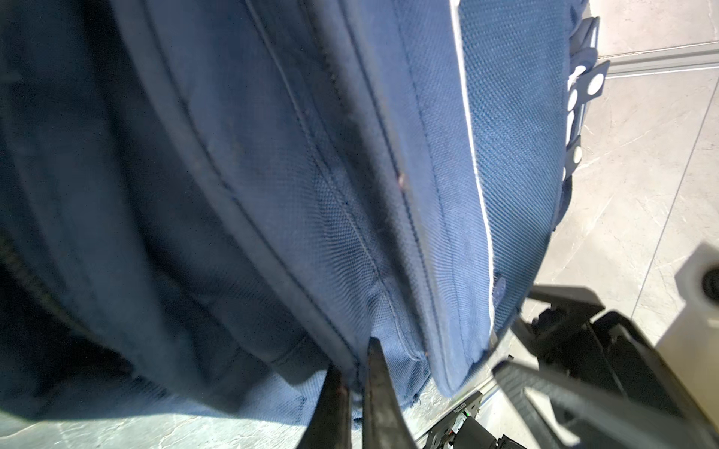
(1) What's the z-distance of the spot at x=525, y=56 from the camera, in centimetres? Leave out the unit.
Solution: 8.5
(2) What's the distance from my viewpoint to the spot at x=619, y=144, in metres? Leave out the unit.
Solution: 0.587
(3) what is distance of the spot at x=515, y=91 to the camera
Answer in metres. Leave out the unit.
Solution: 0.088
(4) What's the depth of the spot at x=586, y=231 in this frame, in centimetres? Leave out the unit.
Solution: 61.6
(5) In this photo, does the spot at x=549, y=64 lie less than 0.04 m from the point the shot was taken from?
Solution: nope
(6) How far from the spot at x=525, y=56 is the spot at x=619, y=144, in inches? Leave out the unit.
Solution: 29.7
